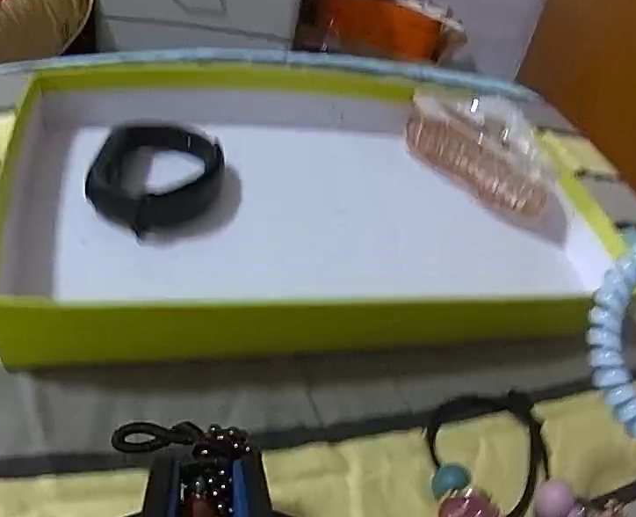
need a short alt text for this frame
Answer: Small accessories in and around a green-rimmed box
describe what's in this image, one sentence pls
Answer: A shallow white box with a lime green rim sits on a striped cloth, holding a black wristband and a clear-wrapped pinkish item, with hair ties and beads around it and the gripper at the bottom edge.
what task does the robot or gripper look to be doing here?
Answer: It looks to be sorting small accessories into or out of a box.
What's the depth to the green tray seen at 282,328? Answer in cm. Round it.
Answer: 17cm
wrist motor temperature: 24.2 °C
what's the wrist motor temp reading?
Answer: The wrist motor temperature reads 24.2 °C.
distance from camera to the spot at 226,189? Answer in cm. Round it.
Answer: 24cm
